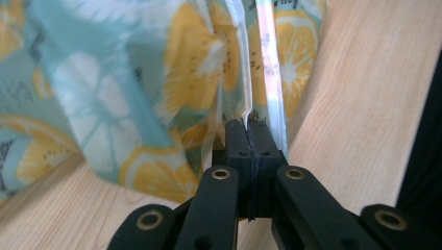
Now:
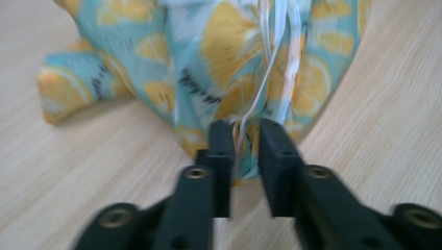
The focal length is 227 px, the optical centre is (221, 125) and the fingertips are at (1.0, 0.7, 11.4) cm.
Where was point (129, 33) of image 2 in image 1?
[8, 76]
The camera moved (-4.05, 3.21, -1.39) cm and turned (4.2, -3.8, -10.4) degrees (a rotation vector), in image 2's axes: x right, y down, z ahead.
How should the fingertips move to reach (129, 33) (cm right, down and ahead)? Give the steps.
In image 1: (8, 76)
Lens distortion: small
With the camera's turn undone = (8, 76) rotated by (-4.2, 3.8, 10.4) degrees = (48, 62)
Shift in x = 48 − 129 = -81 px
Pixels from centre = 48 − 221 = -173 px
Depth = (focal length × move right − pixels from centre × move ahead) / shift = (227 × (-4.05) − (-173) × (-1.39)) / (-81) = (-919.35 − 240.47) / (-81) = -1159.82 / (-81) = 14.3 cm
Right of the camera = (x − centre x) × depth / focal length = (129 − 221) × 14.3 / 227 = -5.8 cm
Down from the camera = (y − centre y) × depth / focal length = (33 − 125) × 14.3 / 227 = -5.8 cm
Offset = (right, down, depth) − fingertips = (-5.8, -5.8, 14.3) − (1.0, 0.7, 11.4) = (-6.8, -6.5, 2.9) cm
Between the fingers? no
